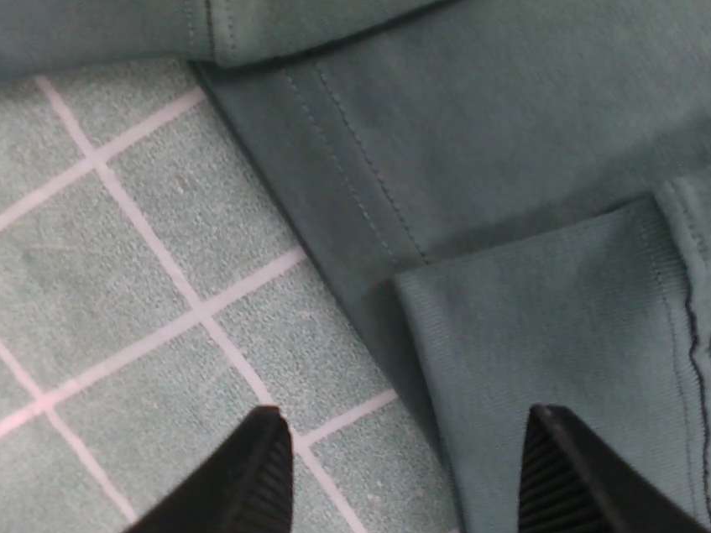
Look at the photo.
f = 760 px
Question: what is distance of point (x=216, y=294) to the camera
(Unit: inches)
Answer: About 6.7 in.

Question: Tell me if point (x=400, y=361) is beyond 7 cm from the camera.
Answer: yes

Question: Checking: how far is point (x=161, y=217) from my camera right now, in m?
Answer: It's 0.165 m away.

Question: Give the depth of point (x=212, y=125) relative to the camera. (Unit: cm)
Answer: About 15.9 cm from the camera.

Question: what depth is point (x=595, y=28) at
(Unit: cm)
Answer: 14.5 cm, roughly.

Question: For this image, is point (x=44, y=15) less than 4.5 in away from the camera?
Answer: no

